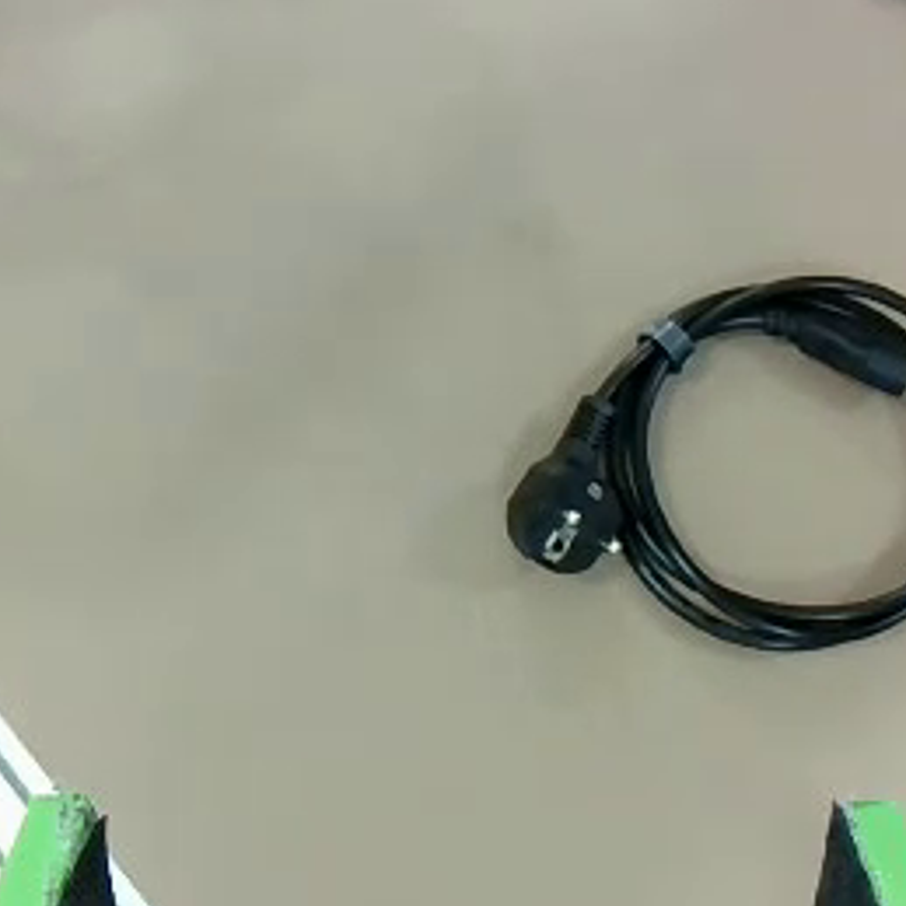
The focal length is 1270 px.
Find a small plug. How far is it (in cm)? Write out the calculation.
Pixel: (564, 512)
Endpoints: (515, 486), (610, 486)
Size in pixels = 610 - 515 = 95 px
True size ≈ 3.3 cm
Depth = focal length * true size / size in pixels = 1270 * 3.3 / 95 = 44.1 cm
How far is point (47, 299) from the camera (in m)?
0.499
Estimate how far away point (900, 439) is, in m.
0.475
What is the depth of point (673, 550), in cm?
44.8
